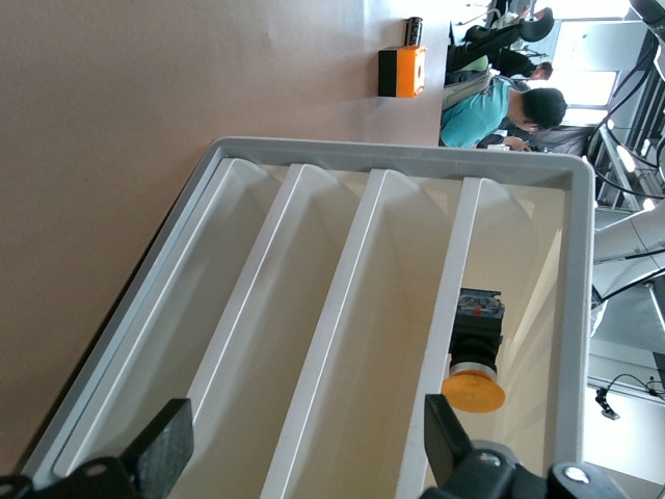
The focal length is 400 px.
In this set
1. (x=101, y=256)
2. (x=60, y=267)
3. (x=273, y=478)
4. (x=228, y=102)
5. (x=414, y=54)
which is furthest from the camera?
(x=414, y=54)

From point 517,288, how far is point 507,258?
3.0 centimetres

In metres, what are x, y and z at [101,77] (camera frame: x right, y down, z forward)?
(-0.141, -0.106, 0.241)

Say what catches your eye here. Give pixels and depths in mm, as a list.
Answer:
- orange box (401, 74): 676 mm
- slats (313, 343): 235 mm
- orange-capped switch (474, 358): 250 mm

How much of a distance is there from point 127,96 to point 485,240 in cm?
26.5

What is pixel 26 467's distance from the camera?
23.7 cm

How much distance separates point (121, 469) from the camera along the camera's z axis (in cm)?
10.5

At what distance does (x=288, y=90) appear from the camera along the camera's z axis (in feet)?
1.428

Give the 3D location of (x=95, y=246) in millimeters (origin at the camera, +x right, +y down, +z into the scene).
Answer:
(-154, -5, 256)

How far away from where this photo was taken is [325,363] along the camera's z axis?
0.232 m

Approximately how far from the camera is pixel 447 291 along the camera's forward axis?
22.9 cm

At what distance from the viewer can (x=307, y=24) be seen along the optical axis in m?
0.449

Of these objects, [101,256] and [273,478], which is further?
[101,256]

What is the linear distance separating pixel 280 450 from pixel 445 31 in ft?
4.181

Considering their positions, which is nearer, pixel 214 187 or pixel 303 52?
pixel 214 187

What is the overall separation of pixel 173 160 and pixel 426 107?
95.1cm

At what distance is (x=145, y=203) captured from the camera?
0.943 feet

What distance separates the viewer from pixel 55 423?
246 millimetres
